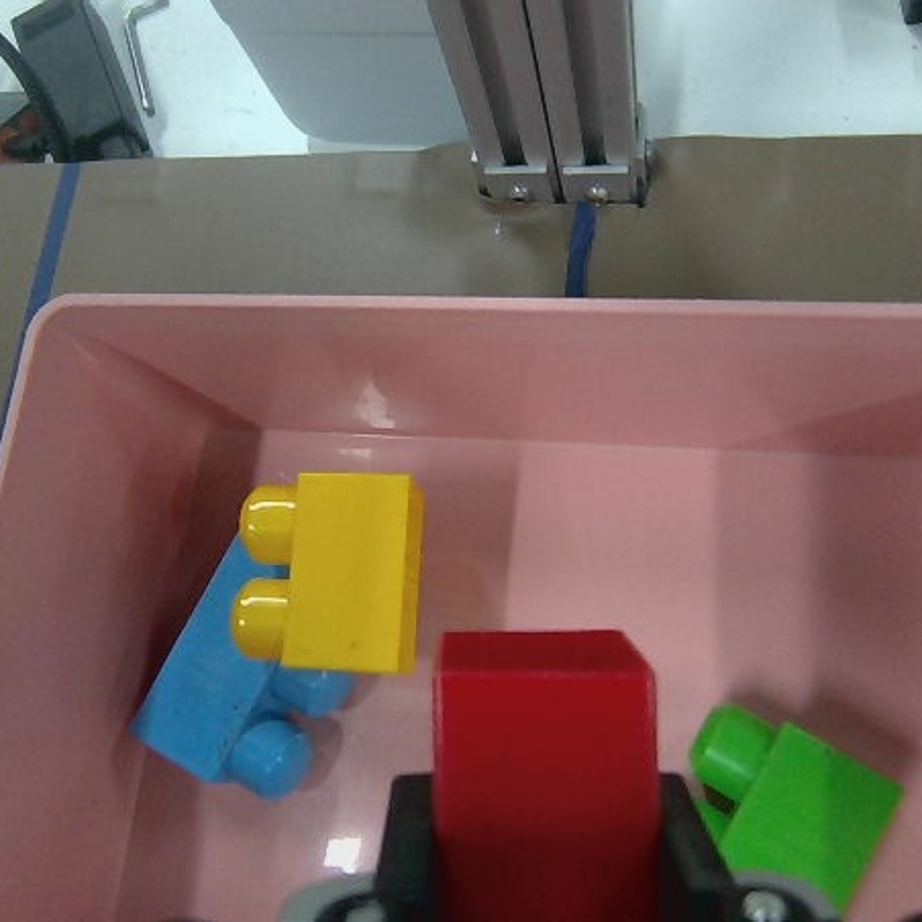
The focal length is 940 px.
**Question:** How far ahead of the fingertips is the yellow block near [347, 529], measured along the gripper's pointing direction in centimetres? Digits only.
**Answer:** 14.6

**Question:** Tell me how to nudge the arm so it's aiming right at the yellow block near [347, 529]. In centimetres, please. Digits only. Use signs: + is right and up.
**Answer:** [-5.1, +3.3]

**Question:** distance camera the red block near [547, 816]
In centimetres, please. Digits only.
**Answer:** 13.5

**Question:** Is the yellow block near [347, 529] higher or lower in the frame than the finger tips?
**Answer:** higher

